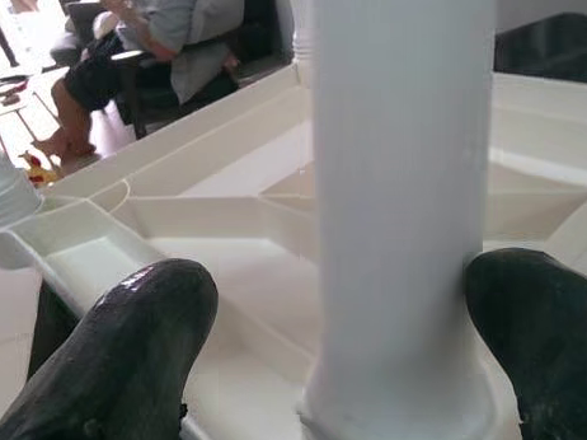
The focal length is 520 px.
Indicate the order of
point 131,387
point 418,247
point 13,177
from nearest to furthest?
point 131,387 → point 418,247 → point 13,177

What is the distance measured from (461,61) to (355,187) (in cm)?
2.7

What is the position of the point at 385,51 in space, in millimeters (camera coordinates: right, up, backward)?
(15, 27, -83)

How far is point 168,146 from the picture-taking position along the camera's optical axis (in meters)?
0.34

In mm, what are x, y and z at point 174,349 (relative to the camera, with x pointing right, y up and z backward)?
(-18, -20, -79)

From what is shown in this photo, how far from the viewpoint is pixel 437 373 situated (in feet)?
0.32

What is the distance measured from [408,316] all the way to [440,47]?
0.153 ft

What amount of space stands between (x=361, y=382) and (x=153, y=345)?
0.141 feet

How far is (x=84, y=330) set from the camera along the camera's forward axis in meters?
0.07

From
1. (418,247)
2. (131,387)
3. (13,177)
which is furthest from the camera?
(13,177)

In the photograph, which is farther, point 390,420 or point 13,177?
point 13,177

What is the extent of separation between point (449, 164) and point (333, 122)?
2.1cm

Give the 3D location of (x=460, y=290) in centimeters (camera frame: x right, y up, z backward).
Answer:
(3.1, -1.3, -9.5)

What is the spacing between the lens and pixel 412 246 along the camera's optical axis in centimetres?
9.1

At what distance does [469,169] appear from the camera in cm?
9.1

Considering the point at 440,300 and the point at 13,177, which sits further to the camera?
the point at 13,177

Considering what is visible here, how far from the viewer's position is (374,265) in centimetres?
9.3

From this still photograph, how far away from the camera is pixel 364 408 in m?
0.10

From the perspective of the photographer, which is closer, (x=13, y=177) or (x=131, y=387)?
(x=131, y=387)

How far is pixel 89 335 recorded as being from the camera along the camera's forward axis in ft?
0.23

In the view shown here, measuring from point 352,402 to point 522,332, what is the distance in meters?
0.04

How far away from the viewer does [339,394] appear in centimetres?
10.0

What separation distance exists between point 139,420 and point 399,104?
2.40 inches
